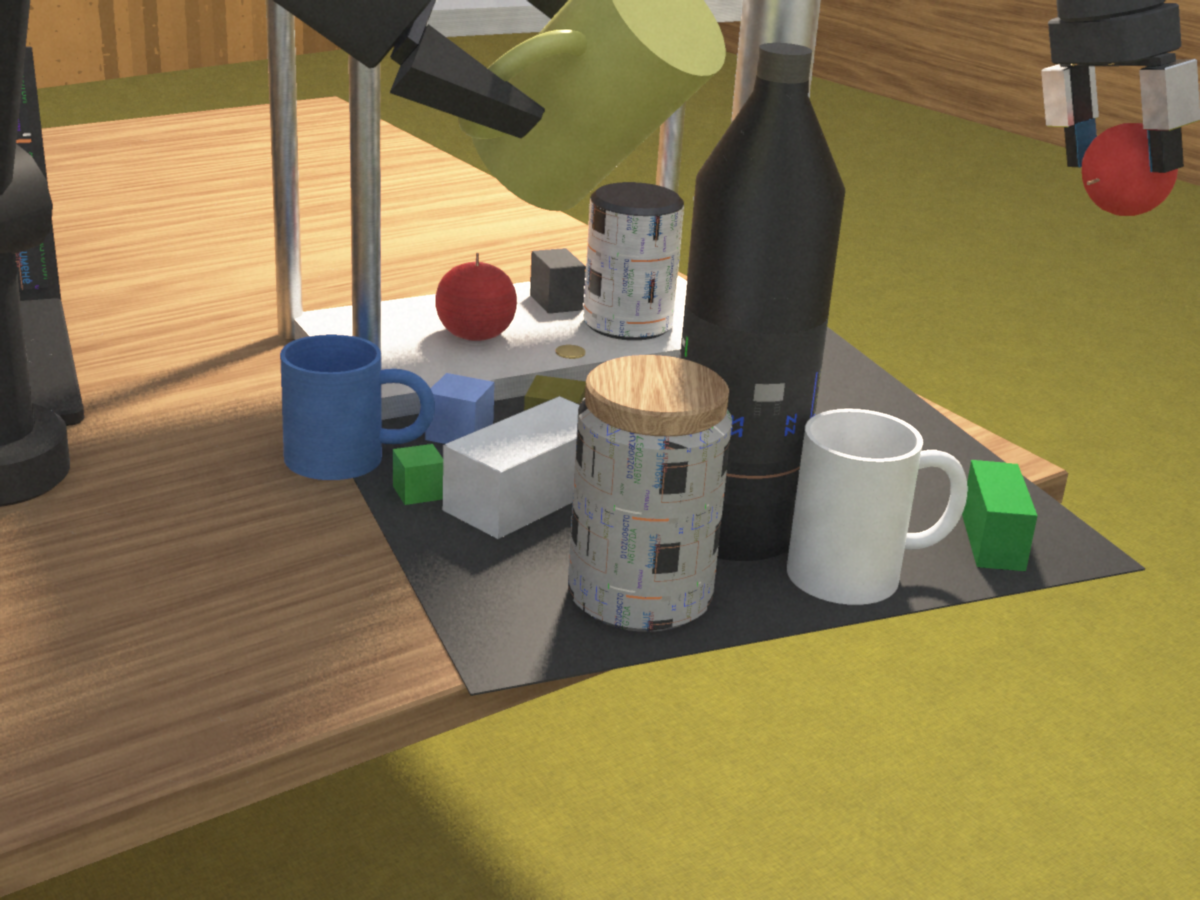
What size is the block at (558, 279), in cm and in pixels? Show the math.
Actual span ~ 5.4 cm
Opposite edges: (558, 249), (558, 312)
Apparent span = 312 - 249 = 63 px
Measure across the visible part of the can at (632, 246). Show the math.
Actual span ~ 12.5 cm
Opposite edges: (625, 339), (638, 182)
Apparent span = sqrt((638 - 625)**2 + (339 - 182)**2) = 158 px
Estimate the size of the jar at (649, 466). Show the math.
Actual span ~ 15.9 cm
Opposite edges: (633, 630), (661, 356)
Apparent span = sqrt((661 - 633)**2 + (630 - 356)**2) = 275 px
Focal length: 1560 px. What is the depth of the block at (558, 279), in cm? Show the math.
Distance = focal length * actual span / apparent span = 1560 * 5.4 / 63 = 133.7 cm
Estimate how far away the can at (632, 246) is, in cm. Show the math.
Distance = focal length * actual span / apparent span = 1560 * 12.5 / 158 = 123.4 cm
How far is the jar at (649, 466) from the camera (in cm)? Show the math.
Distance = focal length * actual span / apparent span = 1560 * 15.9 / 275 = 90.2 cm
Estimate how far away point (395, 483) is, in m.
1.036
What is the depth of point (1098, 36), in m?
1.081
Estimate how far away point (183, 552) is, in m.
0.955
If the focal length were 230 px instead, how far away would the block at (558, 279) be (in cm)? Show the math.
Distance = focal length * actual span / apparent span = 230 * 5.4 / 63 = 19.7 cm
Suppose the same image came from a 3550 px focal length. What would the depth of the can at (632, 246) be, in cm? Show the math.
Distance = focal length * actual span / apparent span = 3550 * 12.5 / 158 = 280.9 cm
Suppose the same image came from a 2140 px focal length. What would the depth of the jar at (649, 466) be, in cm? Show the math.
Distance = focal length * actual span / apparent span = 2140 * 15.9 / 275 = 123.7 cm
